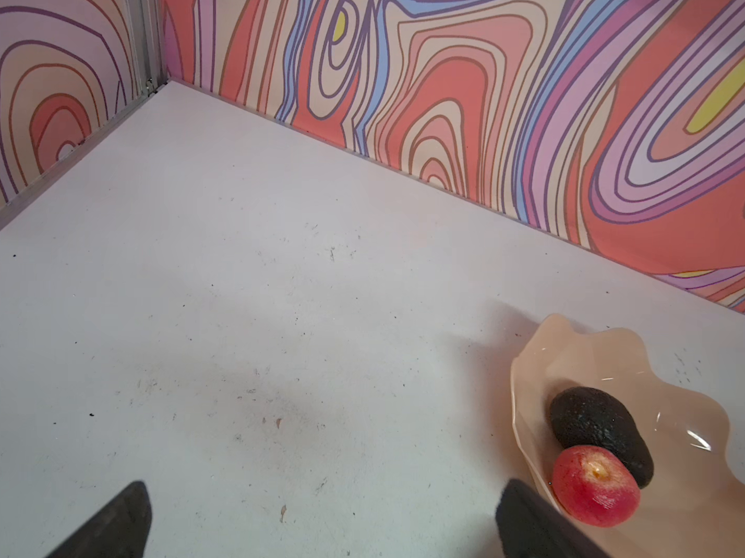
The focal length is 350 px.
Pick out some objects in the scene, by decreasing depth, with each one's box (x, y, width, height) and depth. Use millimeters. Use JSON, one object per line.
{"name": "dark avocado", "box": [549, 387, 105, 101], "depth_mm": 324}
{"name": "red apple", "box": [551, 445, 89, 82], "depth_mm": 278}

